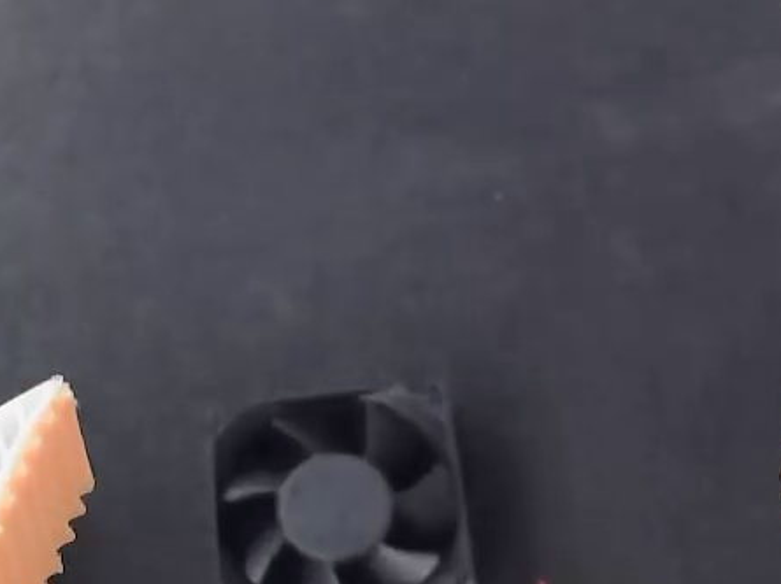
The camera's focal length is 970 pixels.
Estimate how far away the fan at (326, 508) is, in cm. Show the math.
Real size ≈ 9.0 cm
Opposite edges: (217, 521), (462, 494)
Apparent size = √((462 - 217)² + (521 - 494)²) = 246 px
Depth = focal length · real size / apparent size = 970 · 9.0 / 246 = 35.5 cm
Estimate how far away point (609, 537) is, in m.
0.351
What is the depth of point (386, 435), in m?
0.349
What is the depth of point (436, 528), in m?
0.331
